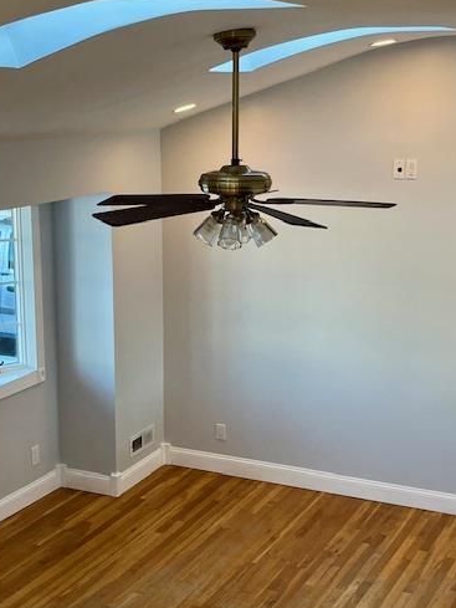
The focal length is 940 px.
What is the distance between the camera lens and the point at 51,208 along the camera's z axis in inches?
226

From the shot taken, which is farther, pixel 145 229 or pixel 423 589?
pixel 145 229

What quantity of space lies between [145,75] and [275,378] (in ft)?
8.50

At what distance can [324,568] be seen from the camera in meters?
5.03

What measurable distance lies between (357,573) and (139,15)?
324 centimetres

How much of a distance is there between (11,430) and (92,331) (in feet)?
2.51

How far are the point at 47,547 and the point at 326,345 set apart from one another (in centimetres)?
203

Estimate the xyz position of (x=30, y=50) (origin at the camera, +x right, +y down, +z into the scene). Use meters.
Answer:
(-0.64, -0.83, 3.09)

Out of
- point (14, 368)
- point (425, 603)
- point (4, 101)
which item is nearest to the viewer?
point (4, 101)

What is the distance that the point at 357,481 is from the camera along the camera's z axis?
232 inches

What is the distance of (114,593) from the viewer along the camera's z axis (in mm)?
4764

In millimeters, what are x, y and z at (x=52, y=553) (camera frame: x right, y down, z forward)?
(-969, 1382, 5181)

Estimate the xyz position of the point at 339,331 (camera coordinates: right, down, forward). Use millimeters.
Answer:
(680, 166, 5729)

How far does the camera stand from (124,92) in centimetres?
421

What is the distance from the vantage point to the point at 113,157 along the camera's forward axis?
5.59 metres

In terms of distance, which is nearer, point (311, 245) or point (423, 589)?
point (423, 589)

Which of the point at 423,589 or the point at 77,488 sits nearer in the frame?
the point at 423,589

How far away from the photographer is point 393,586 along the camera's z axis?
191 inches

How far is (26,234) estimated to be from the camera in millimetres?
5583

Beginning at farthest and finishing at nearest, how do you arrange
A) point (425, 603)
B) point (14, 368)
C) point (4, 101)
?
point (14, 368)
point (425, 603)
point (4, 101)

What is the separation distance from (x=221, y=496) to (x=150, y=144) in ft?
7.41

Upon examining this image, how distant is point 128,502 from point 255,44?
3.18 metres

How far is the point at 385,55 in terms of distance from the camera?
5.32m
